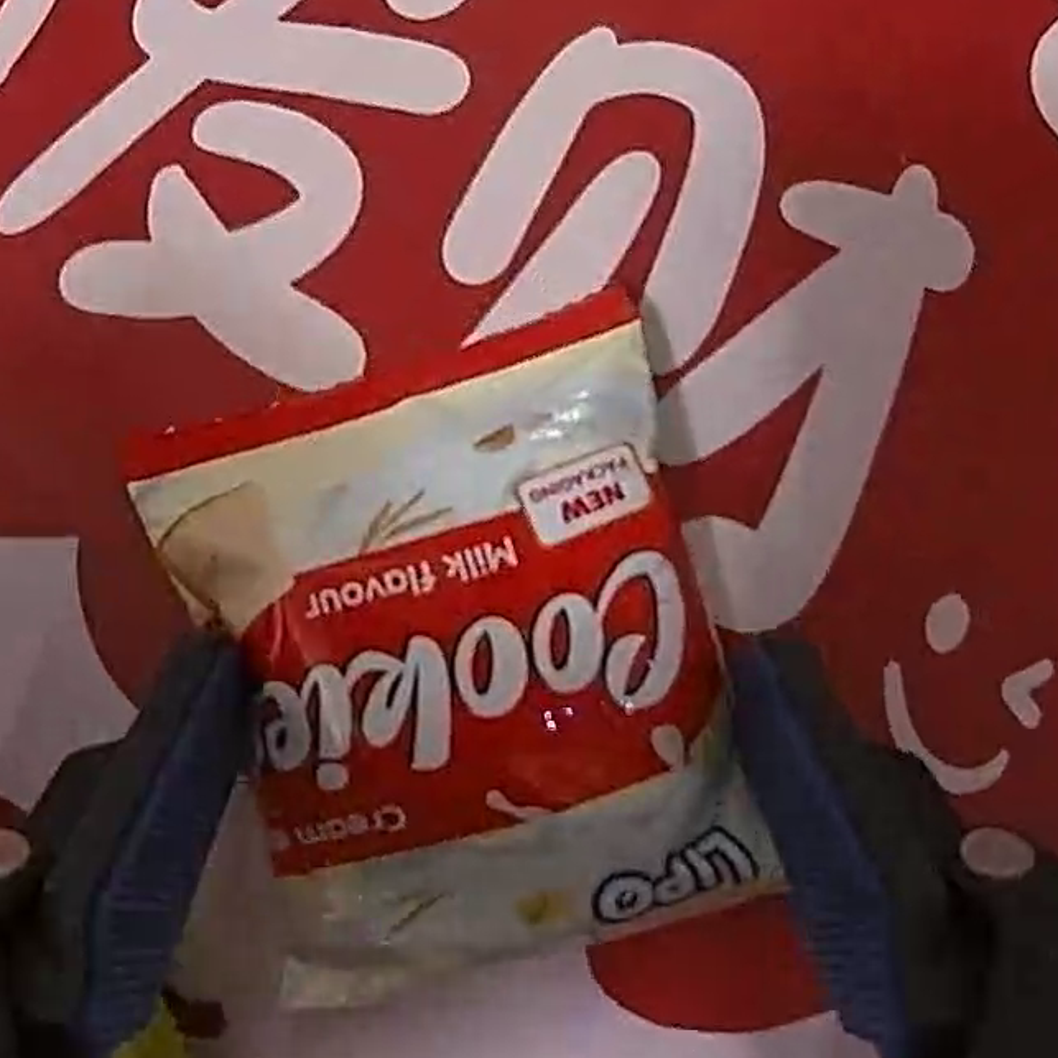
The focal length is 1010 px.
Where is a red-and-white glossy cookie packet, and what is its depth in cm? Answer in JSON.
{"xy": [446, 570], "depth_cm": 11.1}
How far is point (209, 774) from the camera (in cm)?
9.9
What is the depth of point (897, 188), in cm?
13.9
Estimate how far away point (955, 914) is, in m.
0.069
